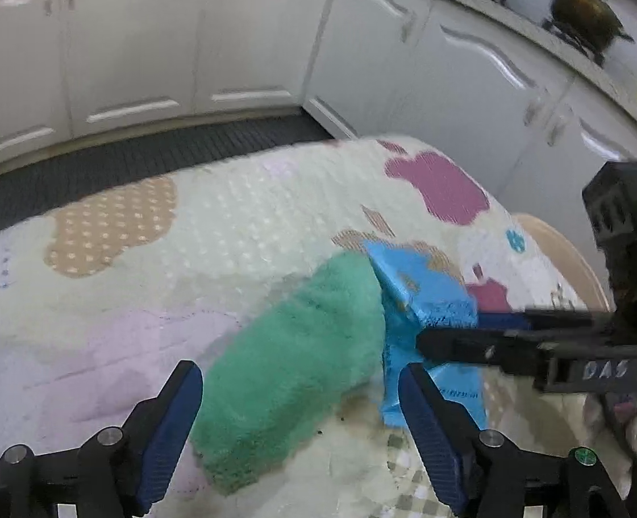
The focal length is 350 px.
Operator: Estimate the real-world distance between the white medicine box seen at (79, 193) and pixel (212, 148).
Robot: I can't see the white medicine box here.
Operator: What's the depth to the packet?
Robot: Roughly 19.1 centimetres from the viewpoint.
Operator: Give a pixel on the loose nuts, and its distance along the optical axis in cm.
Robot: I can't tell, because I don't see any loose nuts.
Operator: Camera distance of pixel (349, 213)?
Robot: 28.9 centimetres from the camera.
